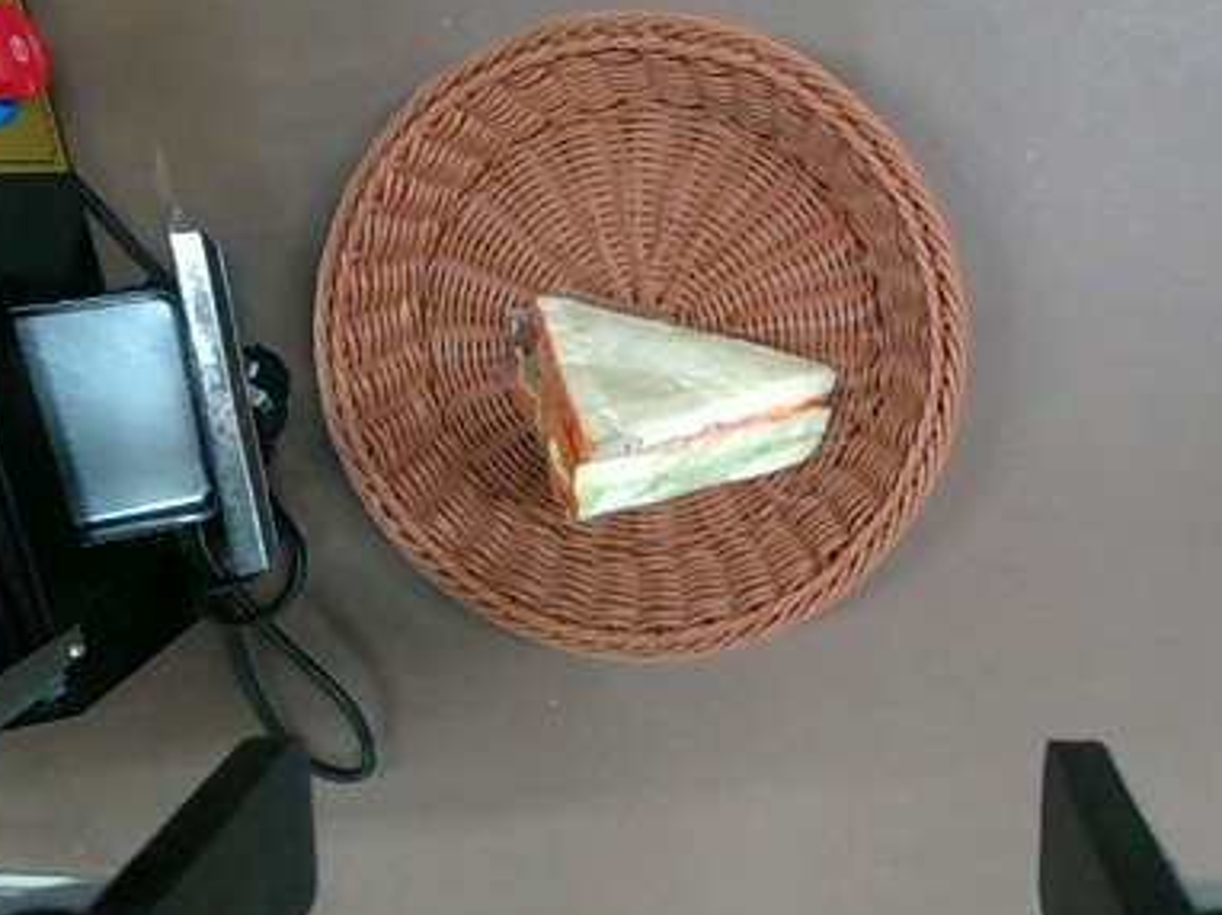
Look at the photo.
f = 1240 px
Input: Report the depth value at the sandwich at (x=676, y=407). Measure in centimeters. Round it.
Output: 51 cm
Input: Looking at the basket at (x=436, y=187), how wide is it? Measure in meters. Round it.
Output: 0.29 m
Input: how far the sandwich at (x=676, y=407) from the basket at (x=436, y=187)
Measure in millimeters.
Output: 163 mm
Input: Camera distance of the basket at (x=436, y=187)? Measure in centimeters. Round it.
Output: 57 cm
